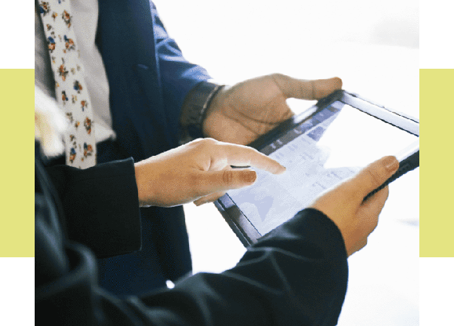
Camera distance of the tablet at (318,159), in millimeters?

408 mm

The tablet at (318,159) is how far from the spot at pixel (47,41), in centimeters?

32.4 cm

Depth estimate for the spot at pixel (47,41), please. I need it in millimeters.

390 mm

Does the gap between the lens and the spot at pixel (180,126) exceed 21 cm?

Yes

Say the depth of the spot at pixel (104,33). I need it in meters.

0.452 m

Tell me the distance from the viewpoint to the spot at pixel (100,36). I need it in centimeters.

45.8 cm

